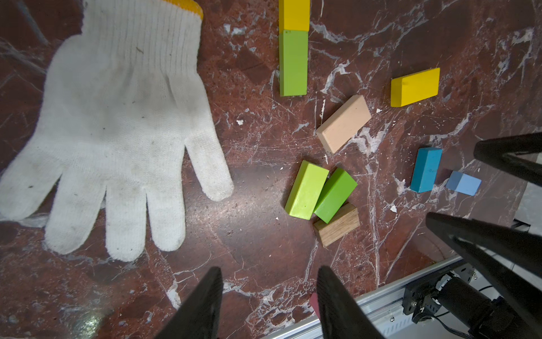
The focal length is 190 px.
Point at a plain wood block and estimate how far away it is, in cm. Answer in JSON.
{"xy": [351, 117], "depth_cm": 20.6}
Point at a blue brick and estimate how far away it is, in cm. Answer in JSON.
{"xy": [428, 159], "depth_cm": 26.6}
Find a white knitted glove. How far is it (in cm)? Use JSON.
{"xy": [125, 108], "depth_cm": 14.7}
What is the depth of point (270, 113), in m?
0.191
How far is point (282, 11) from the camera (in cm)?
16.2
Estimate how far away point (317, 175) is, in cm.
21.1
